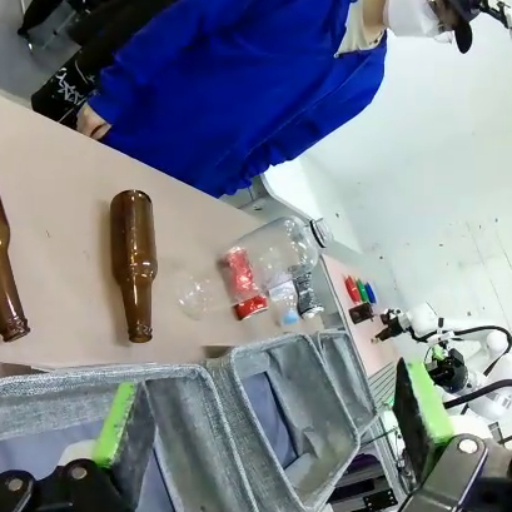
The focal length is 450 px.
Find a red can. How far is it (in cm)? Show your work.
Position in the image: (252, 306)
Edge pixels: (236, 314), (267, 300)
Size in the image = sqrt((267 - 236)^2 + (314 - 300)^2) = 34 px
True size: about 5.8 cm
Distance = focal length * true size / size in the image = 450 * 5.8 / 34 = 76.8 cm
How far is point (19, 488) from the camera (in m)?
0.082
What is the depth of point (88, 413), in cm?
38.9
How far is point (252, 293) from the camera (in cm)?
77.5
